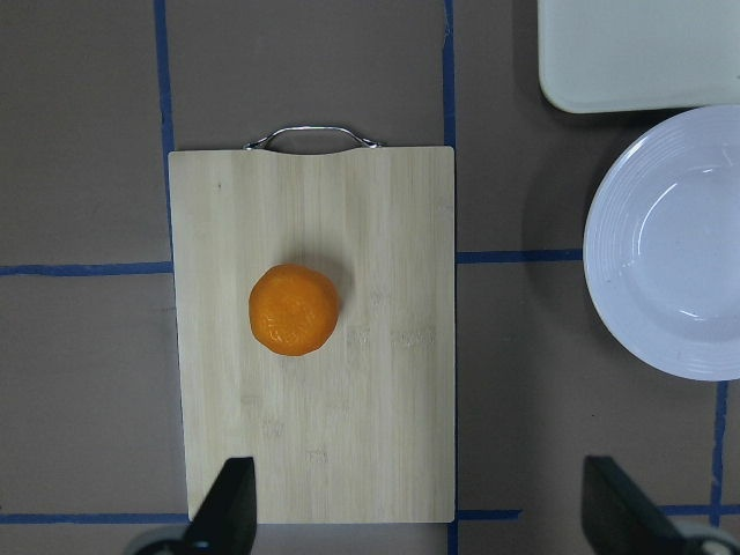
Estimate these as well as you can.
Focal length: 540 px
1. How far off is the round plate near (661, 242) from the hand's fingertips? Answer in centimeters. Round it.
roughly 38 centimeters
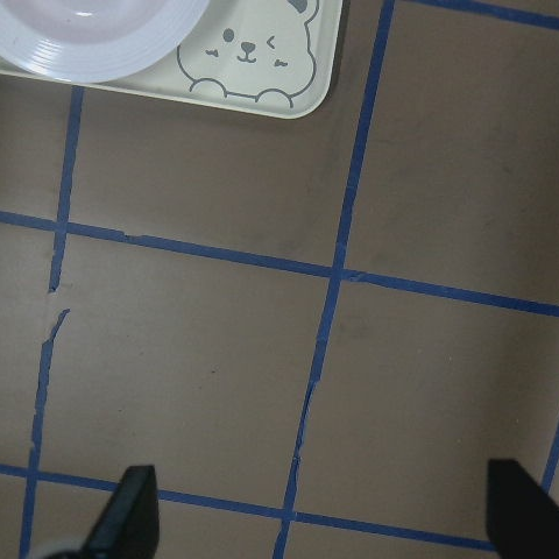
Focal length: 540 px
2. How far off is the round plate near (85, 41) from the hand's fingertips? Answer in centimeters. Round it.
roughly 41 centimeters
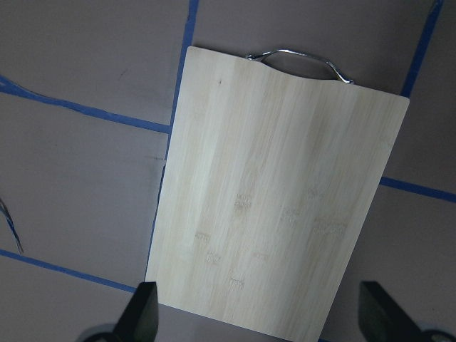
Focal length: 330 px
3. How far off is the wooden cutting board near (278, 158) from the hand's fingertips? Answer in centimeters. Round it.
roughly 23 centimeters
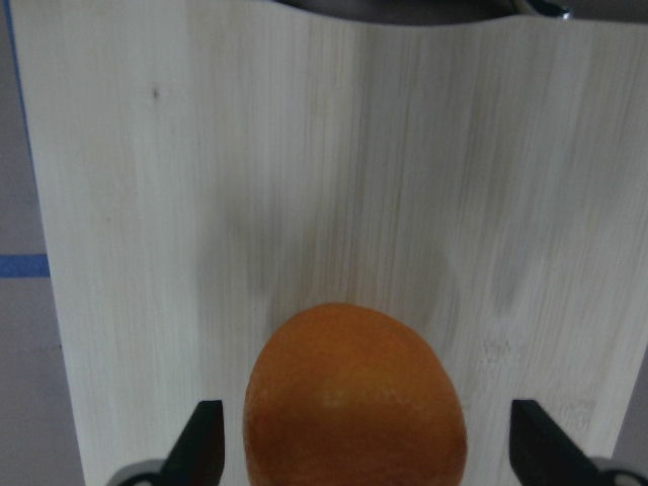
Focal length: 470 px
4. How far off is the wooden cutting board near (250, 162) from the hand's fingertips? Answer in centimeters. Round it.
roughly 10 centimeters
